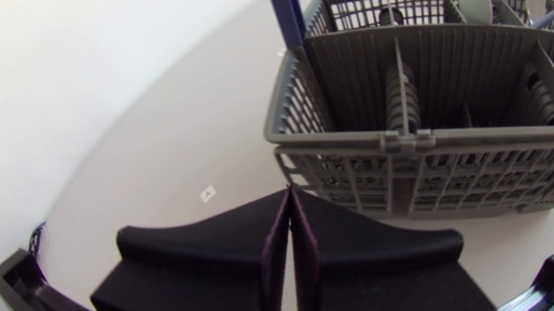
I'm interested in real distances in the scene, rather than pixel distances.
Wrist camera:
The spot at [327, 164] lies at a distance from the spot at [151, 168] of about 30.1 centimeters.
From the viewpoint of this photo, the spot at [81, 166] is 47.1 centimeters away.
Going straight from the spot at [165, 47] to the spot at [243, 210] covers 54.3 centimeters.
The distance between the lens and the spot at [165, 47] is 48.1 centimeters.
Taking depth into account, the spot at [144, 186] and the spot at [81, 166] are 34.2 centimeters apart.
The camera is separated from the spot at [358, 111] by 16.7 centimeters.
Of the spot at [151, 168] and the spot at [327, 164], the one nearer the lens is the spot at [327, 164].
